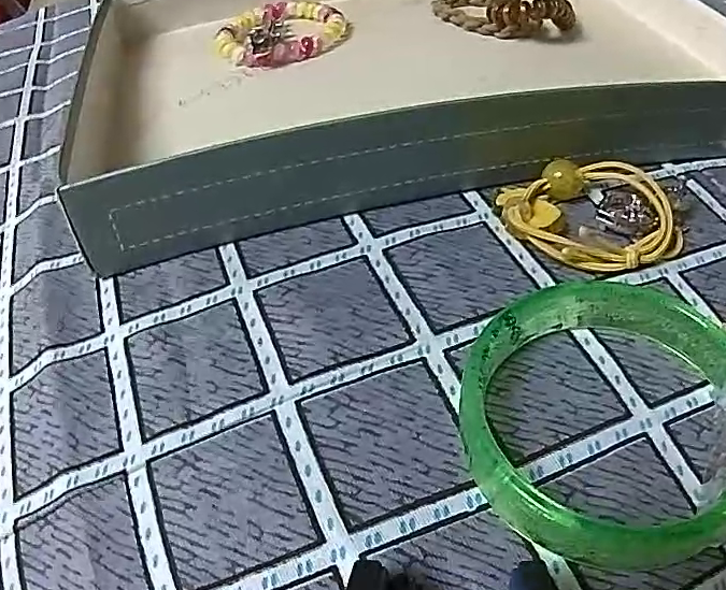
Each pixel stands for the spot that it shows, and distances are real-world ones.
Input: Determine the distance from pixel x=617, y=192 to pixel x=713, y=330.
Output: About 6.6 cm.
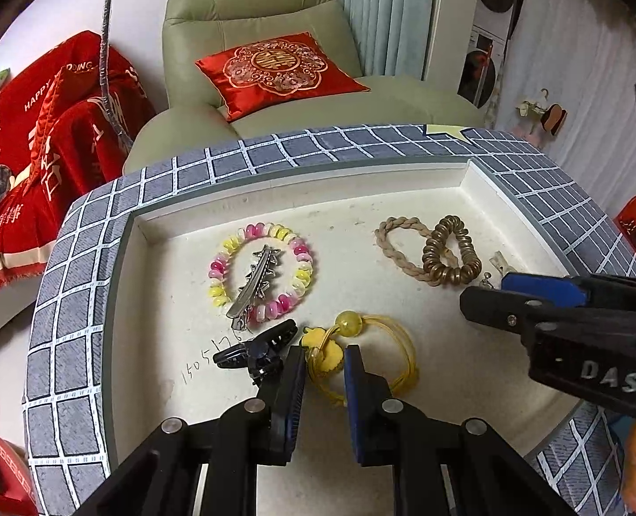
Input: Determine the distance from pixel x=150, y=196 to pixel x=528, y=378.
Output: About 34.4 cm.
